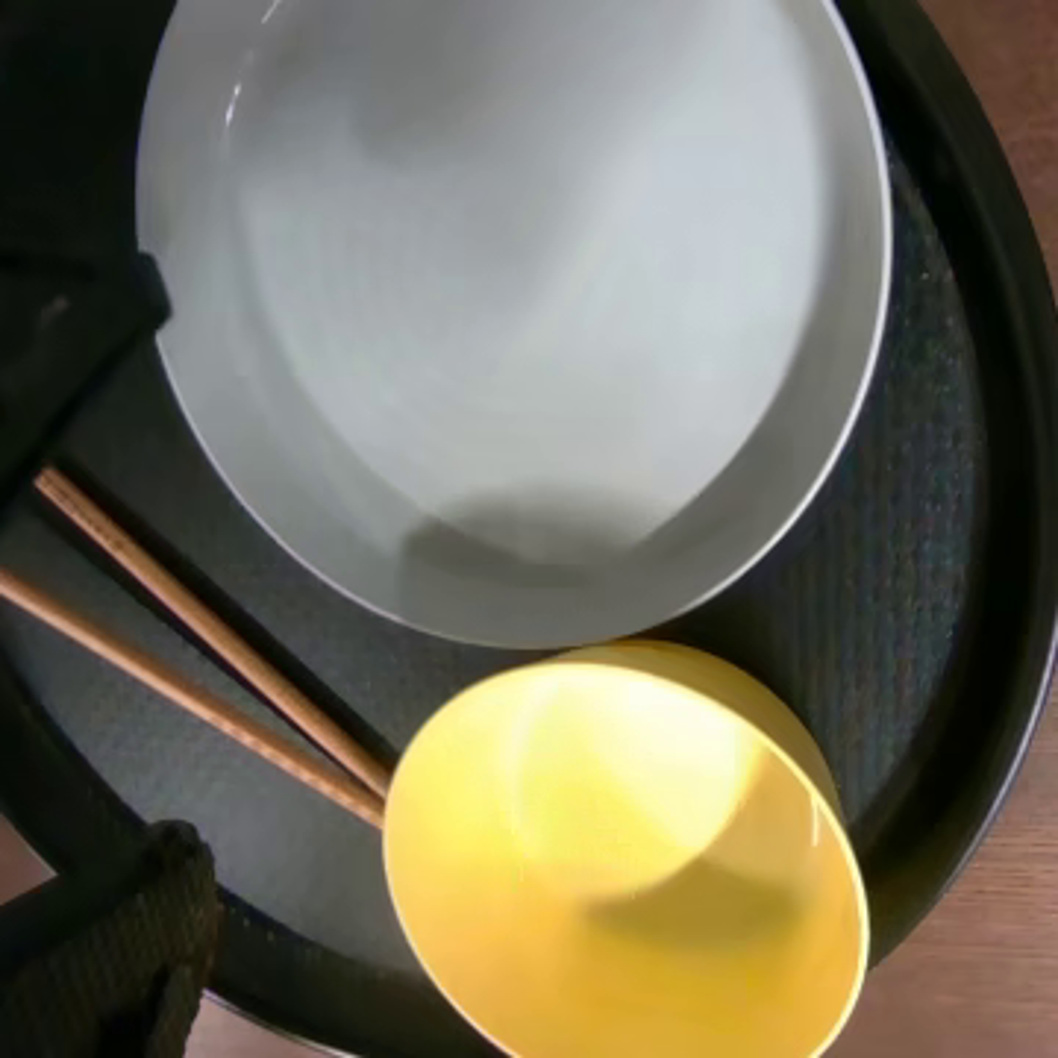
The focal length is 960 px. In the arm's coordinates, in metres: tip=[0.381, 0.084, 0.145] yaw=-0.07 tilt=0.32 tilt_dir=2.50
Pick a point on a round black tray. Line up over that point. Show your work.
Round black tray: at (897, 615)
Going straight down, the gripper lands at: (813, 522)
Gap right in the picture ≈ 0.022 m
Gap up in the picture ≈ -0.023 m
Picture right, in the arm's axes = (cos(yaw), sin(yaw)) = (cos(-0.07), sin(-0.07)) = (0.998, -0.070)
Picture up, in the arm's axes = (-sin(yaw), cos(yaw)) = (0.070, 0.998)
Move = gap right · picture right + gap up · picture up = 0.022 · (0.998, -0.070) + (-0.023) · (0.070, 0.998) = (0.020, -0.024) m
Goal = tip + move = (0.381, 0.084) + (0.020, -0.024) = (0.401, 0.060) m
Length of the move = √(0.020² + (-0.024)²) = 0.031 m
Lined up before the move (within 0.02 m)? 0.031 ≥ 0.02, so no
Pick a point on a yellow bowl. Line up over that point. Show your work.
Yellow bowl: at (624, 868)
Going straight down, the gripper lands at: (813, 522)
Gap right in the picture ≈ -0.050 m
Gap up in the picture ≈ -0.108 m
Picture right, in the arm's axes = (cos(yaw), sin(yaw)) = (cos(-0.07), sin(-0.07)) = (0.998, -0.070)
Picture up, in the arm's axes = (-sin(yaw), cos(yaw)) = (0.070, 0.998)
Move = gap right · picture right + gap up · picture up = -0.050 · (0.998, -0.070) + (-0.108) · (0.070, 0.998) = (-0.057, -0.104) m
Goal = tip + move = (0.381, 0.084) + (-0.057, -0.104) = (0.324, -0.020) m
Length of the move = √((-0.057)² + (-0.104)²) = 0.119 m
Lined up before the move (within 0.02 m)? 0.119 ≥ 0.02, so no
